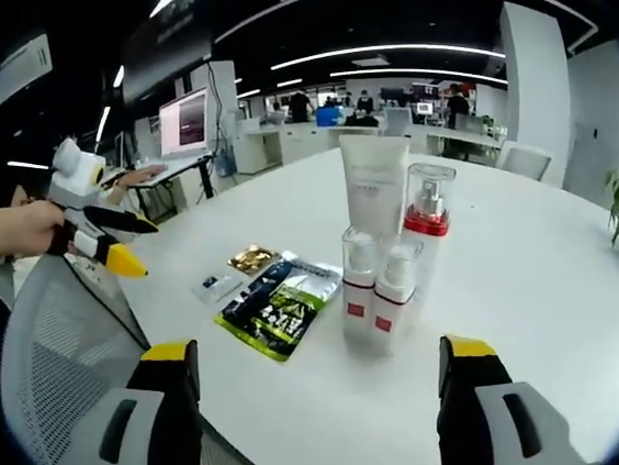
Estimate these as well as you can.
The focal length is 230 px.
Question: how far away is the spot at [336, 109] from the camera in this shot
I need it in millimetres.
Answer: The depth is 2619 millimetres.

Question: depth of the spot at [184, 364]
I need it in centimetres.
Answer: Approximately 7.4 centimetres.

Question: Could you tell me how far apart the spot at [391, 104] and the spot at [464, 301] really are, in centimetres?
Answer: My estimate is 548.6 centimetres.

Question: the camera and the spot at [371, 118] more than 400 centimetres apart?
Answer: No.

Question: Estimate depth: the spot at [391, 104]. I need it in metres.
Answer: About 4.514 metres.

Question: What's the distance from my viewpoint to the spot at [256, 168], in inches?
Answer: Roughly 149.5 inches.

